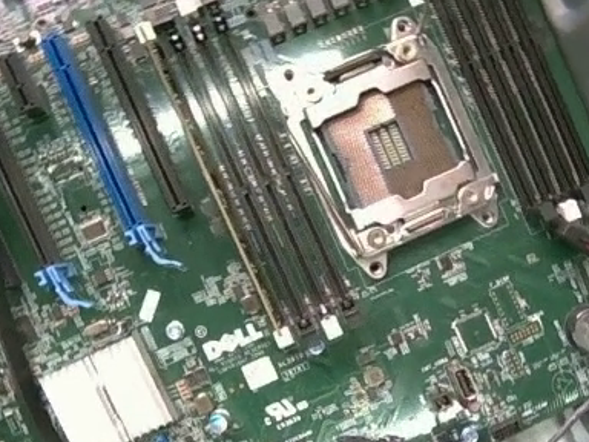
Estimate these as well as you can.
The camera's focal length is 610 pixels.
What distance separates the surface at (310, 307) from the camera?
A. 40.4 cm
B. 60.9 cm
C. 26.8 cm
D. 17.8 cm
C
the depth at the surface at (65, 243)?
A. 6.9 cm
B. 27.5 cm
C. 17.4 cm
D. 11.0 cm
B
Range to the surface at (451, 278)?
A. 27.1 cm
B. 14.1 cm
A
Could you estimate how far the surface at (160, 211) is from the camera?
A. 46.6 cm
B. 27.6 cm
B
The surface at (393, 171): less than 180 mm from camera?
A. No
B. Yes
A
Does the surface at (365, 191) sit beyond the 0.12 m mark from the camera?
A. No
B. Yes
B
